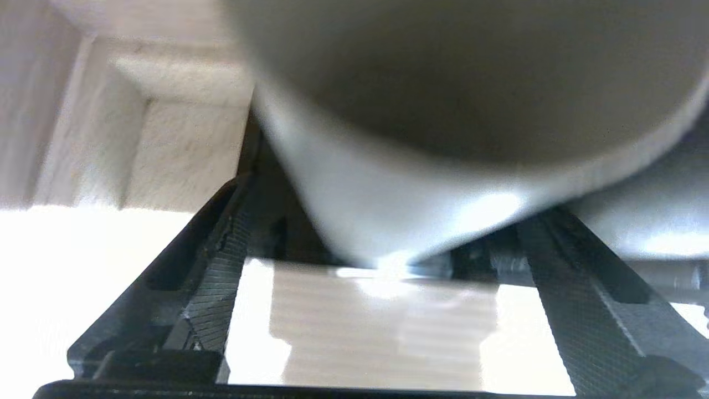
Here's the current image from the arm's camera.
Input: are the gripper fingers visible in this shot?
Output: Yes, a dark finger shows on each side of the lower part of the frame.
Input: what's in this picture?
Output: A blurry close-up of a pale, rounded, cup-like object between two dark gripper fingers, with a bright surface below and a beige recessed panel shape at the upper left.
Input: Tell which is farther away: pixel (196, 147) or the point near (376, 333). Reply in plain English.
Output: Comparing pixel (196, 147) with the point near (376, 333), the object at greater depth is pixel (196, 147).
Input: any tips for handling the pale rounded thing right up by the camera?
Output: Move slowly and close the fingers gently, since it's blurry and blocks much of the view.
